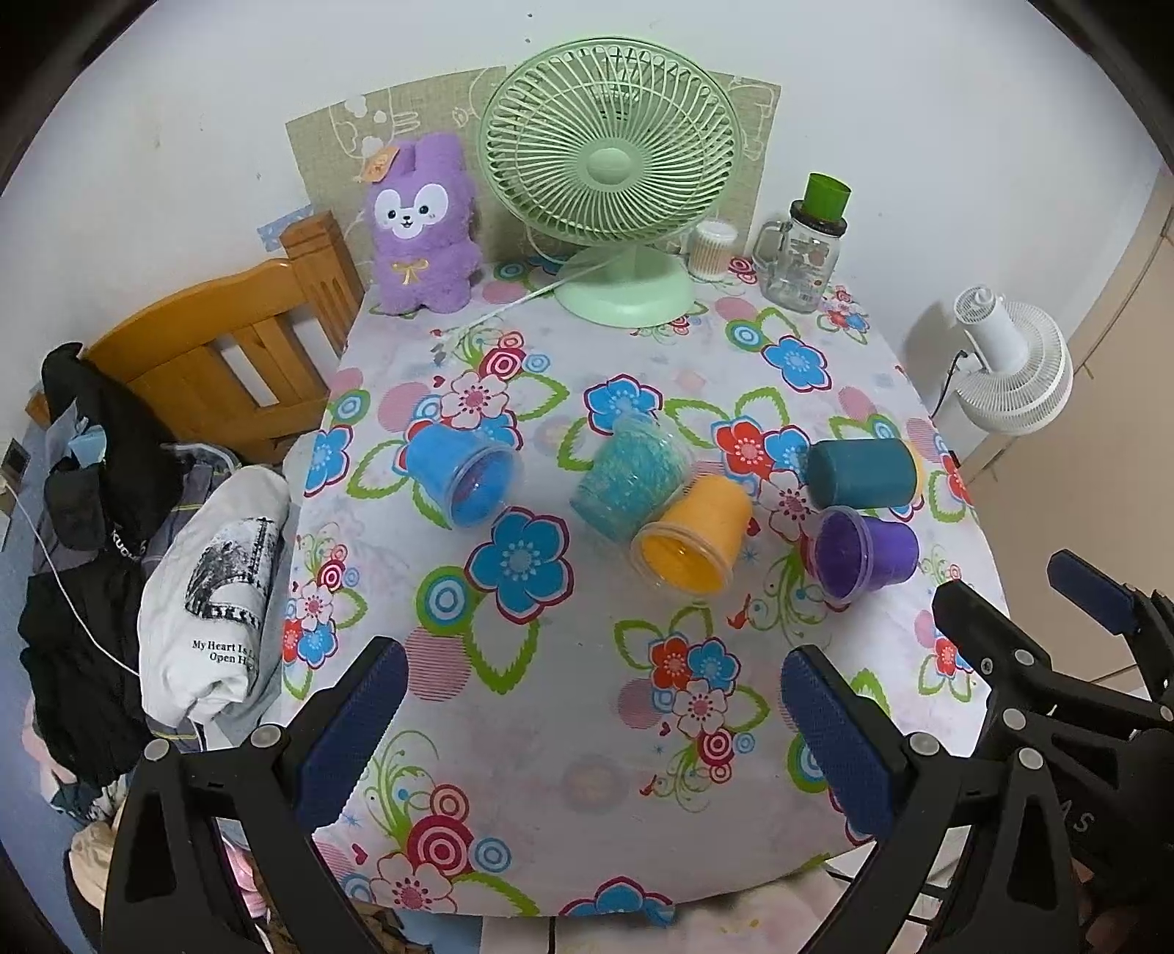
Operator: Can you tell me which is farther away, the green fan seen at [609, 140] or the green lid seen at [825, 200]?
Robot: The green lid
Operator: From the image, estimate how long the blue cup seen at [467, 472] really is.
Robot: About 0.094 m
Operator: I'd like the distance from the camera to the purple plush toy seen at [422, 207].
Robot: About 0.391 m
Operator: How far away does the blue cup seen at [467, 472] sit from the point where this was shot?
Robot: About 0.350 m
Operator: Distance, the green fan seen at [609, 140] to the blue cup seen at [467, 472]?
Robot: About 0.289 m
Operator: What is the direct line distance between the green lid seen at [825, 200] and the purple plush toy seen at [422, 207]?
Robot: About 0.455 m
